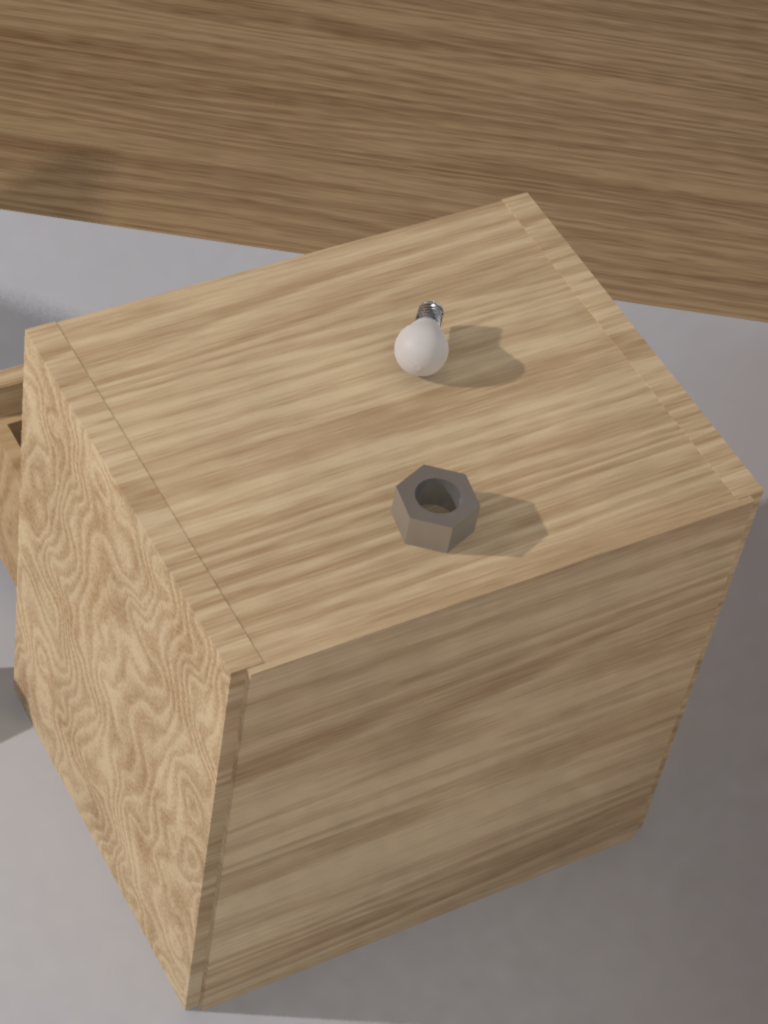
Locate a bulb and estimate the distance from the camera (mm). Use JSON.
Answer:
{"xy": [423, 342], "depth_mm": 1131}

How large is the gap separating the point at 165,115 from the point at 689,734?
1.614 metres

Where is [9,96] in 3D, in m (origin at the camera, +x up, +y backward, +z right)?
(0.462, -2.816, -0.417)

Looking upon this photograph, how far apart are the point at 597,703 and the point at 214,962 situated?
21.8cm

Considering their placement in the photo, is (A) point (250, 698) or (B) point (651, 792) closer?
(A) point (250, 698)

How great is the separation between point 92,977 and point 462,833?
19.3 cm

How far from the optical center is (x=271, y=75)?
2.899 m

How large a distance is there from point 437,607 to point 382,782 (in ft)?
0.394

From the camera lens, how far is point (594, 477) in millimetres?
1122

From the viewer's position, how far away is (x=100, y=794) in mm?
1245

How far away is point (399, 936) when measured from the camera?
4.151ft

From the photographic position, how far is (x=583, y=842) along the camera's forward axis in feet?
4.255

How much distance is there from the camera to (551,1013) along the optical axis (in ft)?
4.092

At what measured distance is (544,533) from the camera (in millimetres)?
1096

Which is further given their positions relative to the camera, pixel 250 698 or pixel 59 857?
pixel 59 857

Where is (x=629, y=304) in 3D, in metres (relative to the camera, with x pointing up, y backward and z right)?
(0.131, -1.593, 0.154)

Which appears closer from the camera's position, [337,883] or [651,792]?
[337,883]

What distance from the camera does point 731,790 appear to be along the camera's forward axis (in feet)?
4.435
